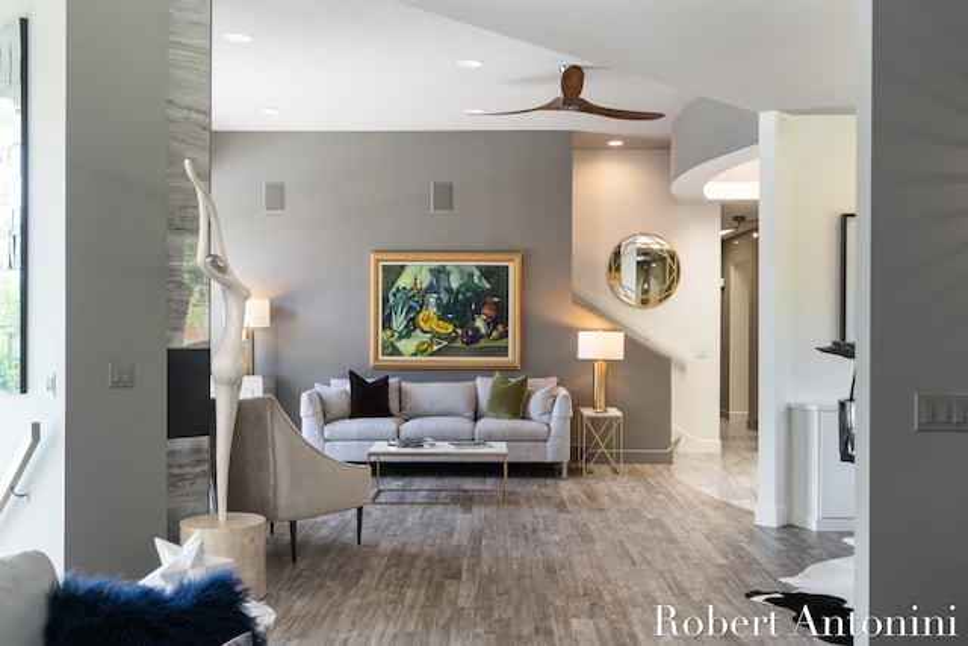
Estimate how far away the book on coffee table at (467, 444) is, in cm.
687.1
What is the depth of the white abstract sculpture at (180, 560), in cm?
219.1
